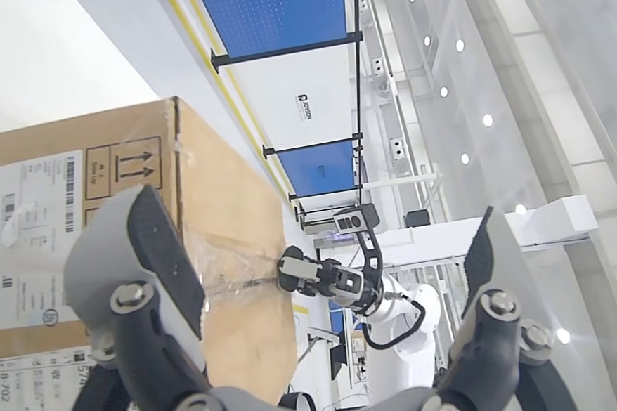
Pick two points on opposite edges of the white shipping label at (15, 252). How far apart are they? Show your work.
Physical span: about 10.1 cm
Endpoints: (12, 327), (19, 162)
Span in the image = sqrt((19 - 12)^2 + (327 - 162)^2) = 165 px
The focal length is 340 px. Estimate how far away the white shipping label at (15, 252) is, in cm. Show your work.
Depth = focal length * physical span / span in the image = 340 * 10.1 / 165 = 20.8 cm
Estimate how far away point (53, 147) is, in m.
0.203
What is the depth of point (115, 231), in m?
0.079
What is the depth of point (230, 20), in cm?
231.3
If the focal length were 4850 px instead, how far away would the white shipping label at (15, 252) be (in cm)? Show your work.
Depth = focal length * physical span / span in the image = 4850 * 10.1 / 165 = 296.9 cm
